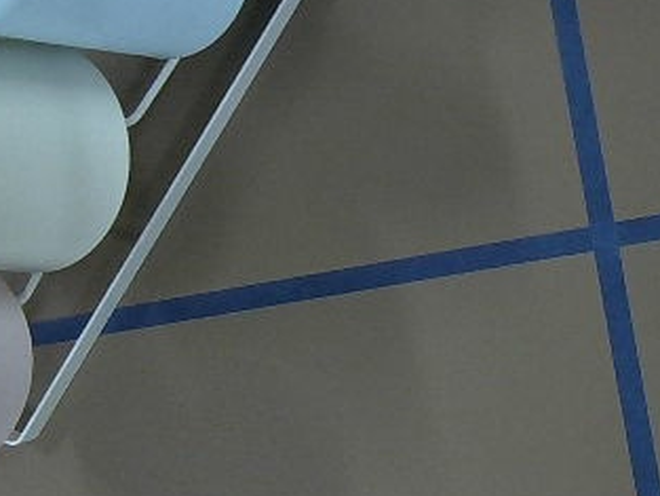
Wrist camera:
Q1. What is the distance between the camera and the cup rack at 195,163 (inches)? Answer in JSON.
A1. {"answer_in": 16.1}

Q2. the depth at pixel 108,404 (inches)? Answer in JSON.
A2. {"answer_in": 16.3}

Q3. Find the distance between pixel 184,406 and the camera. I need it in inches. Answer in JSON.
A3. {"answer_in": 16.1}

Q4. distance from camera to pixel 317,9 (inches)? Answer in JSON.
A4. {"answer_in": 15.9}

